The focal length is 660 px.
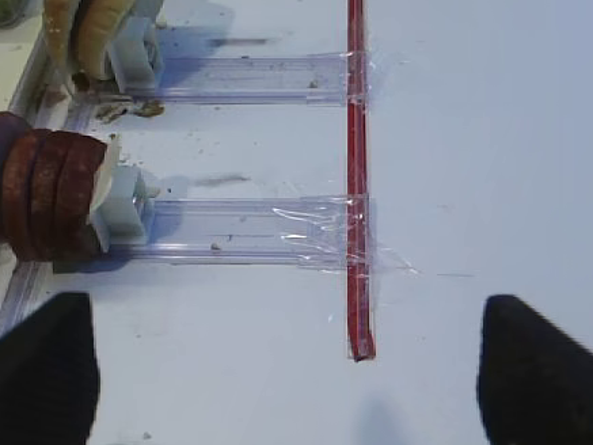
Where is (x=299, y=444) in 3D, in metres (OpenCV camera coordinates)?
(0.001, 0.092, 0.288)

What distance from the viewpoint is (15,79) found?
40.9cm

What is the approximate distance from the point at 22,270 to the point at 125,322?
0.208 feet

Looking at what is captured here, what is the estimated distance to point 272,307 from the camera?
321 millimetres

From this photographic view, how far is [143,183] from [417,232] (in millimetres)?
139

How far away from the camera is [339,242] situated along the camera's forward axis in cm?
33.8

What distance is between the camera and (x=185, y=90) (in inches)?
15.72

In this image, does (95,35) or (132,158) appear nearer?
(95,35)

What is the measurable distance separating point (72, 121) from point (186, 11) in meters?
0.113

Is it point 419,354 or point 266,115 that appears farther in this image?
point 266,115

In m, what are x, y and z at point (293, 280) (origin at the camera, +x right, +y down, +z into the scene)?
(-0.001, 0.028, 0.328)

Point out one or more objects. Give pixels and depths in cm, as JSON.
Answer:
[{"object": "meat patties", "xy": [26, 193], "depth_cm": 29.4}]

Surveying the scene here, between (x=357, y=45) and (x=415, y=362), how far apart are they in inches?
8.15

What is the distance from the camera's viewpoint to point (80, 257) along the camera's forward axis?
0.316m

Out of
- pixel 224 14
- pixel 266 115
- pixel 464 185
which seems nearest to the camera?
pixel 464 185

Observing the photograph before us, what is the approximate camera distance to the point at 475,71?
0.396 meters

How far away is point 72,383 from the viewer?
10.9 centimetres

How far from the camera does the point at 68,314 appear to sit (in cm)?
10.7
